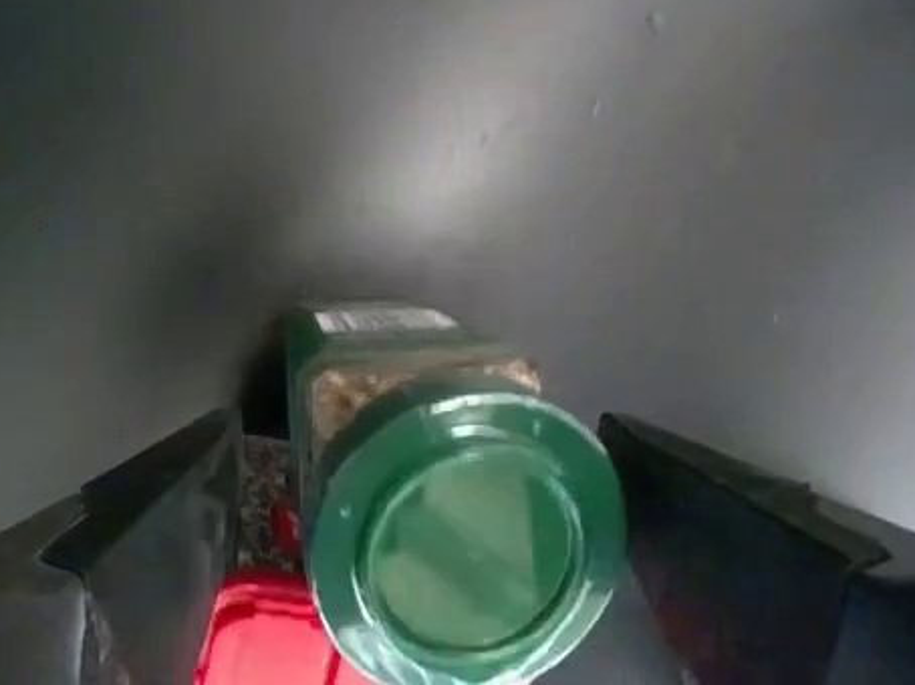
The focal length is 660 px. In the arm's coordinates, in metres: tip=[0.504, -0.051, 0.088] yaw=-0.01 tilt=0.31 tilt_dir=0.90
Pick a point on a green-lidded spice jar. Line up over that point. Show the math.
Green-lidded spice jar: at (460, 488)
Going straight down, the gripper lands at: (430, 439)
Gap right in the image ≈ -0.003 m
Gap up in the image ≈ 0.001 m
Image right, in the arm's axes = (cos(yaw), sin(yaw)) = (cos(-0.01), sin(-0.01)) = (1.000, -0.010)
Image up, in the arm's axes = (-sin(yaw), cos(yaw)) = (0.010, 1.000)
Move = gap right × image right + gap up × image up = -0.003 × (1.000, -0.010) + 0.001 × (0.010, 1.000) = (-0.003, 0.001) m
Goal = tip + move = (0.504, -0.051) + (-0.003, 0.001) = (0.501, -0.050) m
Distance to move = √((-0.003)² + 0.001²) = 0.003 m
Already lined up (within 0.02 m)? 0.003 < 0.02, so yes
